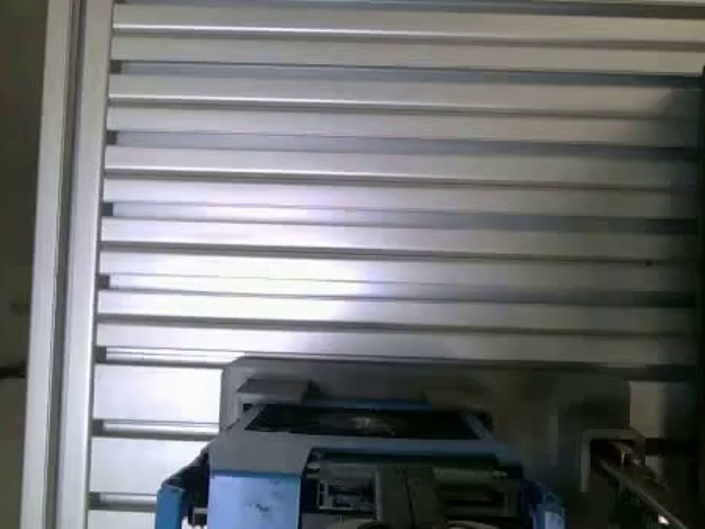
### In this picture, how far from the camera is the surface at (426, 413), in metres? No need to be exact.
0.29 metres

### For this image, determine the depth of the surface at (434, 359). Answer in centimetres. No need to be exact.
33 centimetres

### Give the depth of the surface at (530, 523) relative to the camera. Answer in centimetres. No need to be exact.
18 centimetres

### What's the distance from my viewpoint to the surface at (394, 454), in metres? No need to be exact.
0.22 metres

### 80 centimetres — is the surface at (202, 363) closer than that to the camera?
Yes

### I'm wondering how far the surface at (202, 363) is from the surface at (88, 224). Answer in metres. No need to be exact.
0.10 metres

